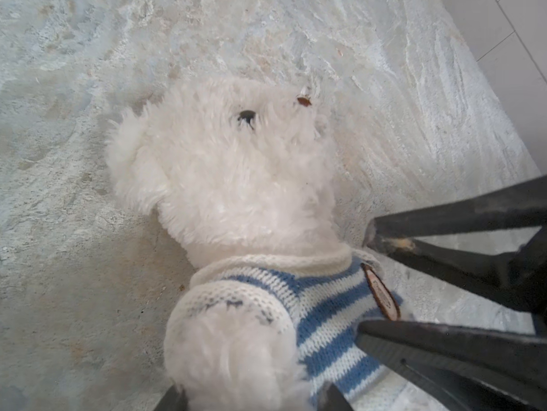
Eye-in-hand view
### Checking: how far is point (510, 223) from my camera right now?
0.107 metres.

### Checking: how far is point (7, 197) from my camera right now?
0.169 metres.

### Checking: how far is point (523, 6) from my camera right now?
0.570 metres.

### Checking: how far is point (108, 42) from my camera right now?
0.240 metres.

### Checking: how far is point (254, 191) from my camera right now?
0.150 metres.

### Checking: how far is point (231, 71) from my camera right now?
0.291 metres.

